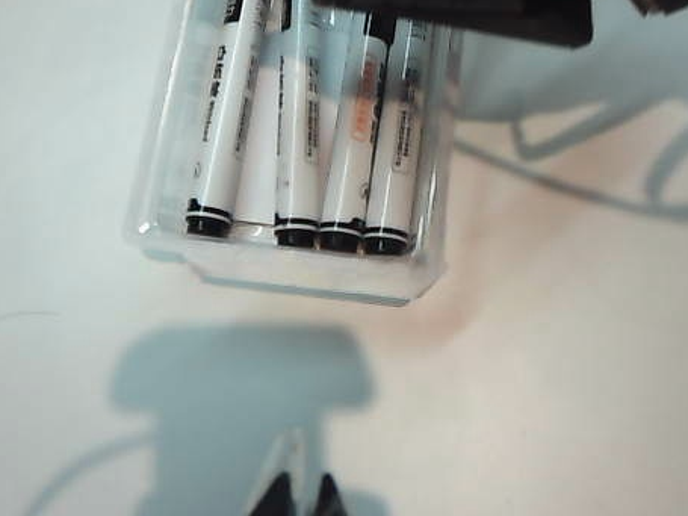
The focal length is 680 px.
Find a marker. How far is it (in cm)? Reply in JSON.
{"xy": [216, 173], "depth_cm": 23.8}
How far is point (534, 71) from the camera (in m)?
0.262
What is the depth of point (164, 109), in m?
0.258
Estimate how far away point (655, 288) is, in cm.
24.0
